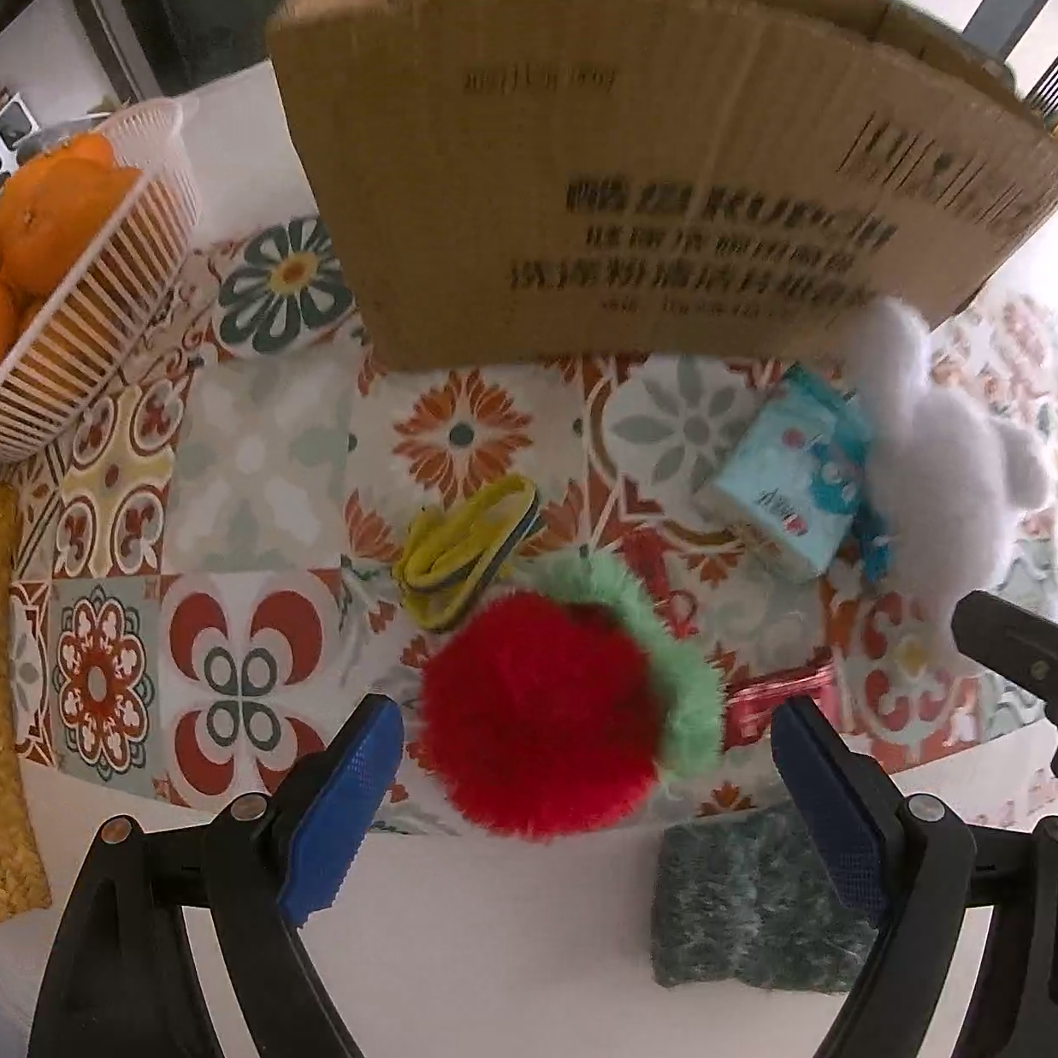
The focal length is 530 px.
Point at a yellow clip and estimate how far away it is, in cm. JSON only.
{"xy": [452, 559], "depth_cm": 16.6}
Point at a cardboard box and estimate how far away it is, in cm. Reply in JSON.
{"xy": [538, 169], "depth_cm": 10.1}
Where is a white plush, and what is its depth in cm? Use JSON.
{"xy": [951, 475], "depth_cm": 14.4}
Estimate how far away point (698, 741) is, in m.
0.123
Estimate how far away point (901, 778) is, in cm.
18.5
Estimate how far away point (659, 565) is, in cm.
19.2
